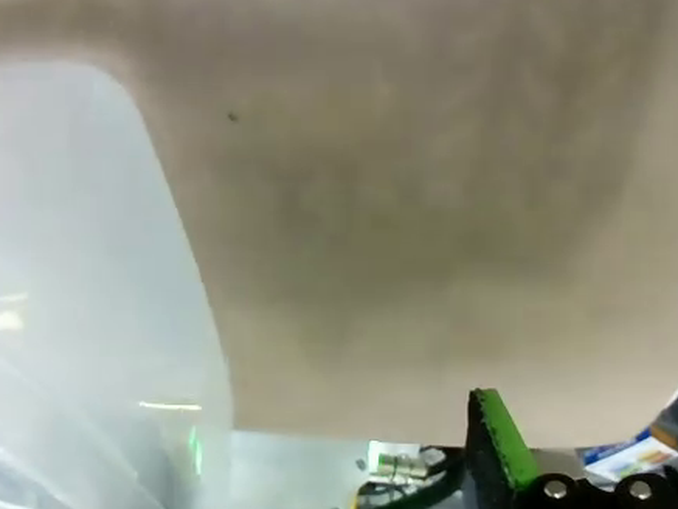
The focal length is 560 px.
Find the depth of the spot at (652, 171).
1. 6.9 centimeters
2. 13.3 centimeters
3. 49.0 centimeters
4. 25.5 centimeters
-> 2
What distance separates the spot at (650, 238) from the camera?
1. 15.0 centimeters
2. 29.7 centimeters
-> 1
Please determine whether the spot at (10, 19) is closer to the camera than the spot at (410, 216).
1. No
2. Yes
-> 2
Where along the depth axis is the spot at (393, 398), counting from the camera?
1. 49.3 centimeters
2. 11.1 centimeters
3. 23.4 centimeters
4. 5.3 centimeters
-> 3
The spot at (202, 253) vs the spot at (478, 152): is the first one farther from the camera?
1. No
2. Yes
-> 2
